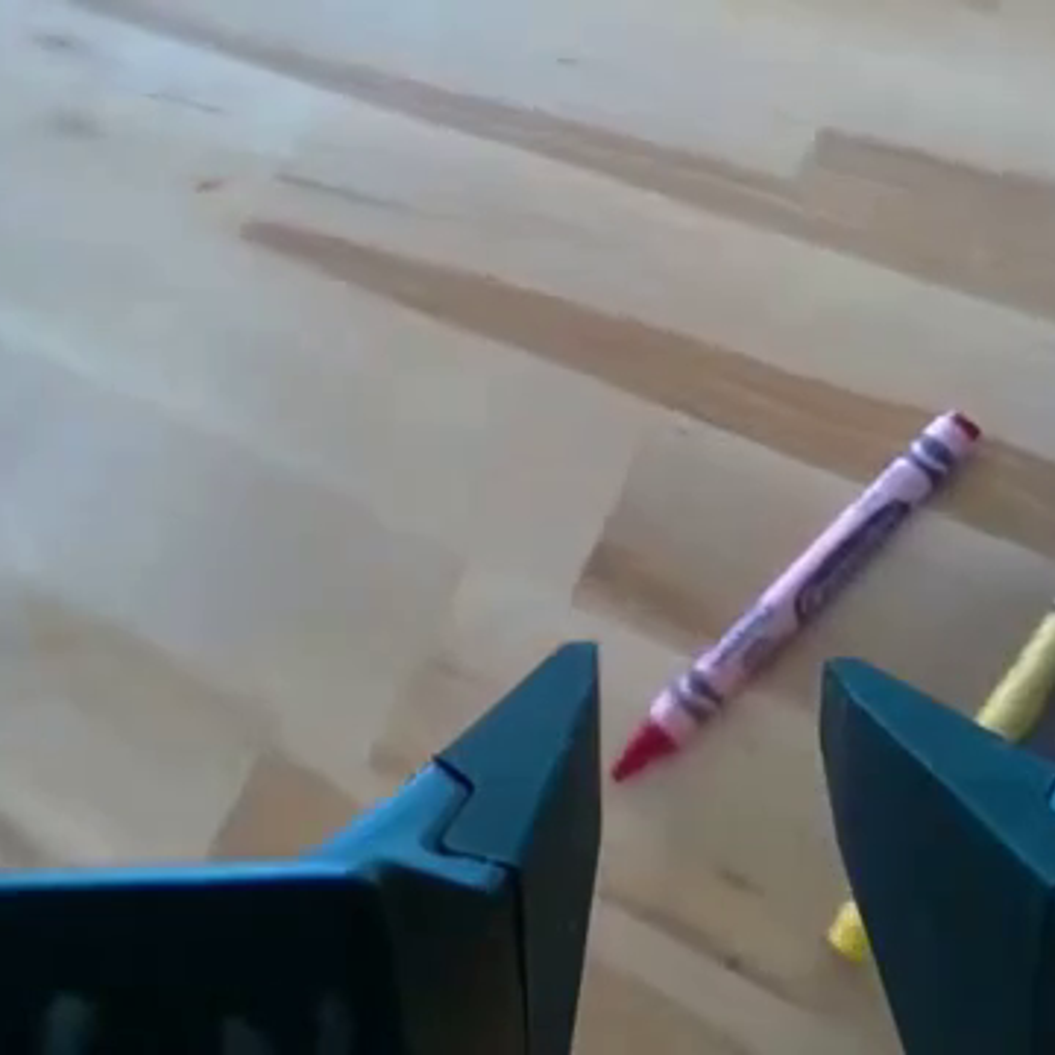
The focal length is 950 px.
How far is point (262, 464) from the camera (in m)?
0.207
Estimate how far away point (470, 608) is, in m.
0.190
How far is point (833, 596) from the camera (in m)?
0.178
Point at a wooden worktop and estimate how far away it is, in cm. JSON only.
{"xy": [130, 441], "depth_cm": 21.5}
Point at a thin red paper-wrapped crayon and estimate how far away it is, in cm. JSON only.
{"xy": [804, 593], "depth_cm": 17.7}
